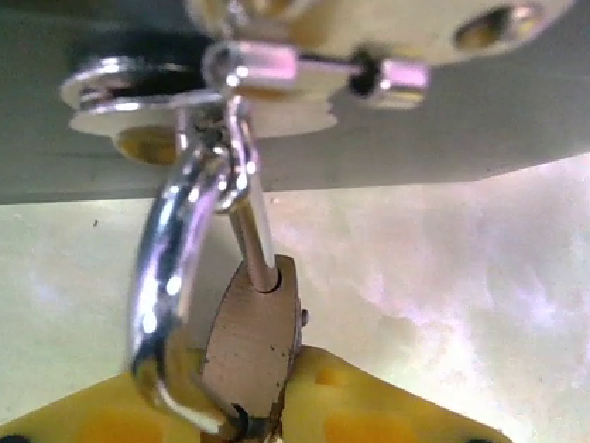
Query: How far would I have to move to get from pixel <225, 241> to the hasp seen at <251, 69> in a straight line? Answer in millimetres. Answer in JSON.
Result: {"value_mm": 61}
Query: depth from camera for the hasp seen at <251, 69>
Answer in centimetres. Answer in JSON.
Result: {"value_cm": 5.1}
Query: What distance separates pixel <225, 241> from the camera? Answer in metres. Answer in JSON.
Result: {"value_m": 0.108}
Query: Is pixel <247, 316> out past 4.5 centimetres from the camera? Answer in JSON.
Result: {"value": true}
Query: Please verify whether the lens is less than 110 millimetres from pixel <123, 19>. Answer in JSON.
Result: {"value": true}
